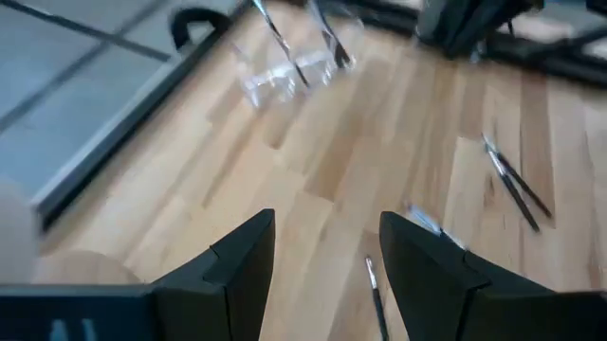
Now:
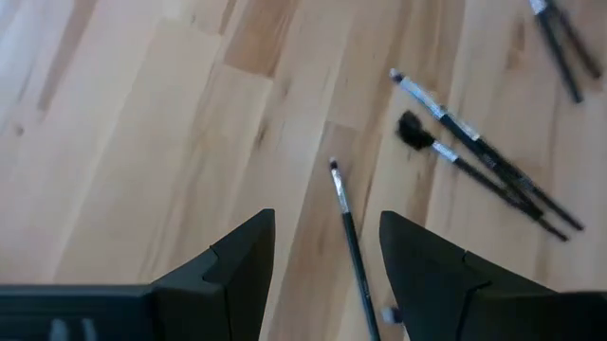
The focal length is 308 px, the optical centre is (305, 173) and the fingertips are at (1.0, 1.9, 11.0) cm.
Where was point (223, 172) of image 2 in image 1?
[297, 256]
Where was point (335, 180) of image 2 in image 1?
[368, 266]
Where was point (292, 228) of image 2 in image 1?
[338, 297]
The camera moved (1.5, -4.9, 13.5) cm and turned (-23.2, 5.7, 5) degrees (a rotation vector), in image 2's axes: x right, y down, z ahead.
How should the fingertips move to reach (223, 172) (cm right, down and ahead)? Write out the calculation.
In image 1: (297, 256)
Lens distortion: small
Corrected for the turn = (297, 256) rotated by (23.2, -5.7, -5) degrees = (268, 131)
Shift in x = 268 - 223 = 45 px
Pixels from centre = 268 - 305 = -37 px
Depth = (focal length * move right - pixels from centre * move ahead) / shift = (308 * 1.5 - (-37) * 13.5) / 45 = (462 - (-499.5)) / 45 = 961.5 / 45 = 21.4 cm
Right of the camera = (x - centre x) * depth / focal length = (223 - 305) * 21.4 / 308 = -5.7 cm
Down from the camera = (y - centre y) * depth / focal length = (172 - 173) * 21.4 / 308 = -0.1 cm
Offset = (right, down, depth) - fingertips = (-5.7, -0.1, 21.4) - (1.0, 1.9, 11.0) = (-6.7, -2.0, 10.4) cm
If I closed now, would that point be between the fingertips? no
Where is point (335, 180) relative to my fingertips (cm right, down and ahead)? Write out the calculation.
In image 1: (368, 266)
Lens distortion: small
Corrected for the turn = (368, 266) rotated by (23.2, -5.7, -5) degrees = (337, 134)
Shift in y = 134 - 180 = -46 px
Pixels from centre = 134 - 173 = -39 px
Depth = (focal length * move down - pixels from centre * move ahead) / shift = (308 * (-4.9) - (-39) * 13.5) / (-46) = (-1509.2 - (-526.5)) / (-46) = -982.7 / (-46) = 21.4 cm
Right of the camera = (x - centre x) * depth / focal length = (335 - 305) * 21.4 / 308 = 2.1 cm
Down from the camera = (y - centre y) * depth / focal length = (180 - 173) * 21.4 / 308 = 0.5 cm
Offset = (right, down, depth) - fingertips = (2.1, 0.5, 21.4) - (1.0, 1.9, 11.0) = (1.1, -1.4, 10.4) cm
If I closed now, would that point be between the fingertips? no
